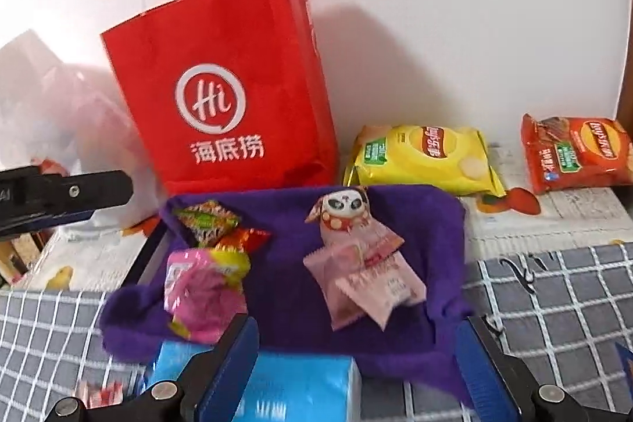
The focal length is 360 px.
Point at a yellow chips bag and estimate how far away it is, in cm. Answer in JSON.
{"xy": [425, 158], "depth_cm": 41.4}
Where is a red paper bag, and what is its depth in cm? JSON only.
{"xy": [228, 95], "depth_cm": 34.3}
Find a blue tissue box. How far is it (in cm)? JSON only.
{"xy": [292, 414], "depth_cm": 19.8}
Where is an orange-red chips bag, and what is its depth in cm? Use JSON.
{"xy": [582, 153], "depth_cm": 39.9}
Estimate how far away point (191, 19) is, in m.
0.28
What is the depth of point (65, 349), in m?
0.30
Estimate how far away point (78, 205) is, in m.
0.13
